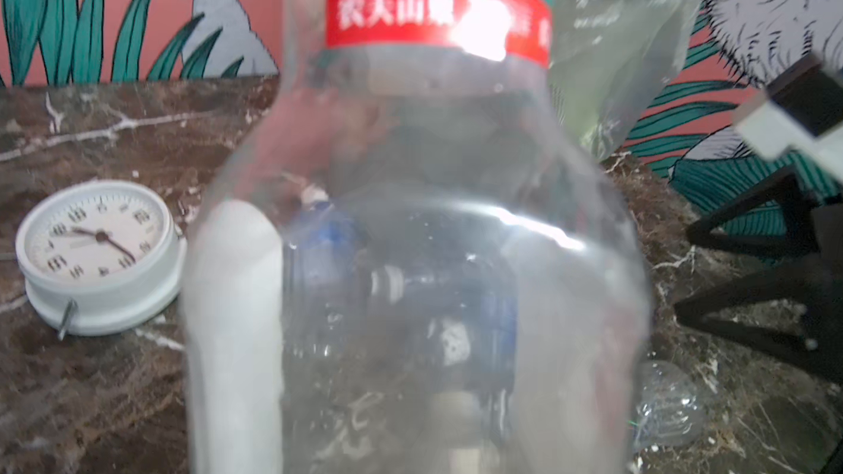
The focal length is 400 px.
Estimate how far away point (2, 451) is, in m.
0.25
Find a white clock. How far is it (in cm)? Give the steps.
Pixel: (102, 248)
Edges: (81, 184), (124, 329)
Size in pixels = √((124 − 81)² + (329 − 184)²) = 151 px
Real size ≈ 12.0 cm
Depth = focal length × real size ÷ size in pixels = 400 × 12.0 ÷ 151 = 31.8 cm
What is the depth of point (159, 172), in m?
0.43
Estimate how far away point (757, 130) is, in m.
0.23
